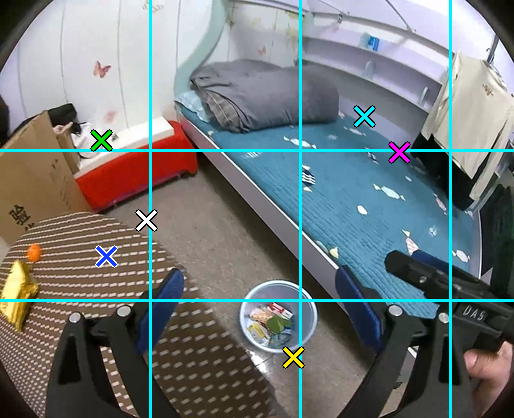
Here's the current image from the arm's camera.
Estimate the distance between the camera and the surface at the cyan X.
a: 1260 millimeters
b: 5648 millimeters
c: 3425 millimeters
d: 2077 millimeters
a
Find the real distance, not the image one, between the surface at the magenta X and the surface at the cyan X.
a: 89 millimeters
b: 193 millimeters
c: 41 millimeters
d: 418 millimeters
d
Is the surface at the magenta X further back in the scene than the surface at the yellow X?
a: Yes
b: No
a
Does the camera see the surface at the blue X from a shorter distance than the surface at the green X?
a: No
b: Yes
b
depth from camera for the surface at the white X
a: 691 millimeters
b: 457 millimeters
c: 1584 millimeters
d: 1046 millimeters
d
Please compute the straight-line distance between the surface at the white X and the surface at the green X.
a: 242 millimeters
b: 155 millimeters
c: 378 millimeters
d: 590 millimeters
d
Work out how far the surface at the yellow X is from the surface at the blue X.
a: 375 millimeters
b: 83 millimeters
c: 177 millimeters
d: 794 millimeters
d
